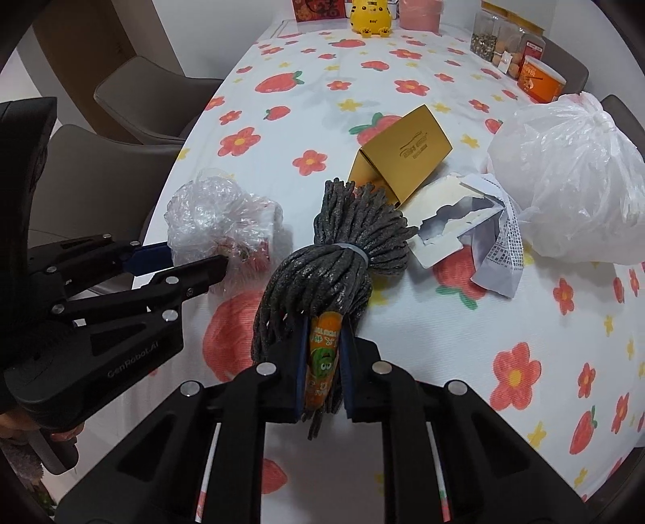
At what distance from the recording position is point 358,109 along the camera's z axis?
0.262 m

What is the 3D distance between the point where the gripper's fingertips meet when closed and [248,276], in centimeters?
6.0

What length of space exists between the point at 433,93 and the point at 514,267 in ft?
0.925

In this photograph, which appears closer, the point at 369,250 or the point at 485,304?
the point at 369,250

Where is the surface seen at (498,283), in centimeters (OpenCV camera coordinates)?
(13.0, 1.8, 14.8)

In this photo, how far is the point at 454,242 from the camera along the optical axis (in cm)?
13.5

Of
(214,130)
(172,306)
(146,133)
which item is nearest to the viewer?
(172,306)

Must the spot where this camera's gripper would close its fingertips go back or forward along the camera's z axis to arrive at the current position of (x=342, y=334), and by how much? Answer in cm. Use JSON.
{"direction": "back", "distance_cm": 3.0}

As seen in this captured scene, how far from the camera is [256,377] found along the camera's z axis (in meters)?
0.070

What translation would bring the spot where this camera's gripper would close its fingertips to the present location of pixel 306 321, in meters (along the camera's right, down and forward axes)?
(-0.008, -0.010, -0.025)

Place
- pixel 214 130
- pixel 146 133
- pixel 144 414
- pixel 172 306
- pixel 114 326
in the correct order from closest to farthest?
pixel 114 326, pixel 172 306, pixel 144 414, pixel 214 130, pixel 146 133

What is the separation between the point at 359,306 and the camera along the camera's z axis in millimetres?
124

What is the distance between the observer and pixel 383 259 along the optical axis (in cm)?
12.8

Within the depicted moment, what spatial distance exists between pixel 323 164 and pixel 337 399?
0.655 feet

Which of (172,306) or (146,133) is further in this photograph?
(146,133)

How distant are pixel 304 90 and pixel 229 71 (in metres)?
0.878

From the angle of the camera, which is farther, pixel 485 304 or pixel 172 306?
pixel 485 304

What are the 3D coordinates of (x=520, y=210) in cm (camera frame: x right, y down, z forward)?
(15.9, -4.0, 14.9)

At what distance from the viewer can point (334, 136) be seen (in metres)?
0.244

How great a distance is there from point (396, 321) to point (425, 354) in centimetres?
3.2

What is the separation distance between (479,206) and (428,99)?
222mm

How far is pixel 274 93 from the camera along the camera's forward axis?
11.95 inches

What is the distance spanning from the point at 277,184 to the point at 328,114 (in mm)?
123

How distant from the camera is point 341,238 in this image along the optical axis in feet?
0.403

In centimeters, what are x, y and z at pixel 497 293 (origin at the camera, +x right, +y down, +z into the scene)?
(13.8, 2.6, 15.8)

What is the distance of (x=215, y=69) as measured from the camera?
2.599 feet

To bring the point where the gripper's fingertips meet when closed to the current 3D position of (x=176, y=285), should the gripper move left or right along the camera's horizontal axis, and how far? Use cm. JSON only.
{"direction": "left", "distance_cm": 6.7}
